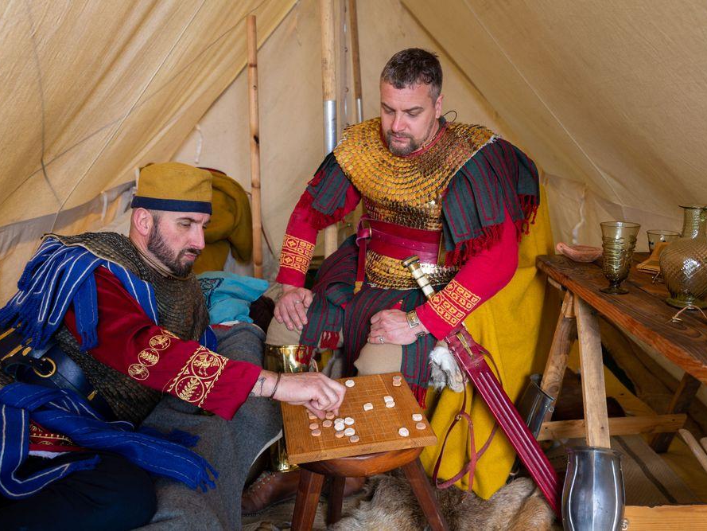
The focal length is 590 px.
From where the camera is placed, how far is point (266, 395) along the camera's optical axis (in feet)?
4.62

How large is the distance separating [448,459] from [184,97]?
76.7 inches

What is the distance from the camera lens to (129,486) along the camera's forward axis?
4.08 feet

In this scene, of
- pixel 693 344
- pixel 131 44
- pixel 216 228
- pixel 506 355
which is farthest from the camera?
pixel 216 228

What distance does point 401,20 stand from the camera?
10.9 ft

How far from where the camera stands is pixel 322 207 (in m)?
2.25

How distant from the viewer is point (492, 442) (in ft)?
6.46

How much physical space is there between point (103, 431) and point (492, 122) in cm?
272

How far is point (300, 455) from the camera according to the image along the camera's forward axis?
1.29 m

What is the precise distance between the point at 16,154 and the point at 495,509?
175 centimetres

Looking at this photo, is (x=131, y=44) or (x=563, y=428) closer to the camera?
(x=131, y=44)

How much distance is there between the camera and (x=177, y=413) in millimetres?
1692

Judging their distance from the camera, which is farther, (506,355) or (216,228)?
(216,228)

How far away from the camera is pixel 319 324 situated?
82.3 inches

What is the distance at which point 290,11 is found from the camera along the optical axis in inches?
125

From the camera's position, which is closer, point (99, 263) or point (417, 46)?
point (99, 263)

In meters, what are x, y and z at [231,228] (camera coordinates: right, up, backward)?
(-0.64, 0.19, -3.12)

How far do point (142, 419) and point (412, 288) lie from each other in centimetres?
100

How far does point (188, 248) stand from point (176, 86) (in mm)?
1030

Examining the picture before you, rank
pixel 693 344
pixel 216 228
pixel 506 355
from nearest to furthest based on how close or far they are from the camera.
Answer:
pixel 693 344 < pixel 506 355 < pixel 216 228

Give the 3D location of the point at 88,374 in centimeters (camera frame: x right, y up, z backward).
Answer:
(-68, -28, -151)

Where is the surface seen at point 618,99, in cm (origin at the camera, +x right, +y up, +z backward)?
(81, 51, -184)

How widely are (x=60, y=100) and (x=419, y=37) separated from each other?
2.27m
